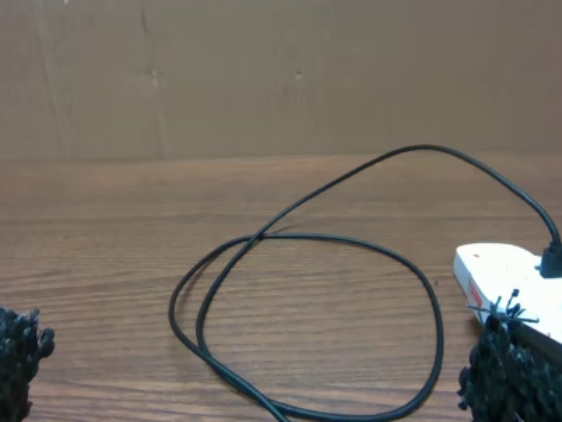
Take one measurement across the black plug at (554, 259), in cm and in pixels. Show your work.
Physical span ≈ 2.4 cm
Opposite edges: (552, 277), (557, 241)
Span in pixels = √((557 − 552)² + (277 − 241)²) = 36 px
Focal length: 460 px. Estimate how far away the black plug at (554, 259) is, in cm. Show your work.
Distance from the camera = focal length × physical span ÷ span in pixels = 460 × 2.4 ÷ 36 = 30.7 cm
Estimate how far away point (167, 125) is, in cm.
63.8
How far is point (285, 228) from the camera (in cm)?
46.8
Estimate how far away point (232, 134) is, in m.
0.637
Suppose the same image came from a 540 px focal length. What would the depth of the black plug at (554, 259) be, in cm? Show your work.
Distance from the camera = focal length × physical span ÷ span in pixels = 540 × 2.4 ÷ 36 = 36.0 cm
